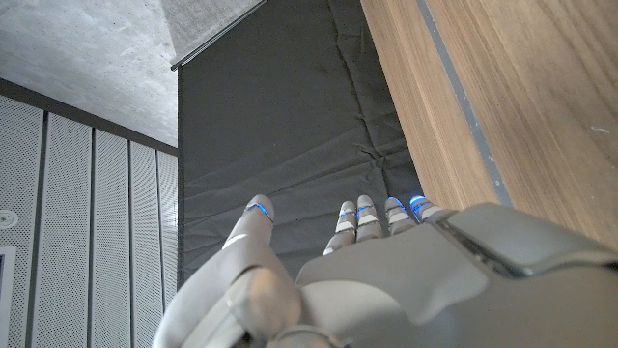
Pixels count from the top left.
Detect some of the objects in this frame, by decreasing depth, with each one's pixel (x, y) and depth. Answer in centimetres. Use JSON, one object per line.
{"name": "black fabric curtain", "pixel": [293, 105], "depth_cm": 74.2}
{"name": "wooden panel", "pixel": [450, 168], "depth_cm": 30.1}

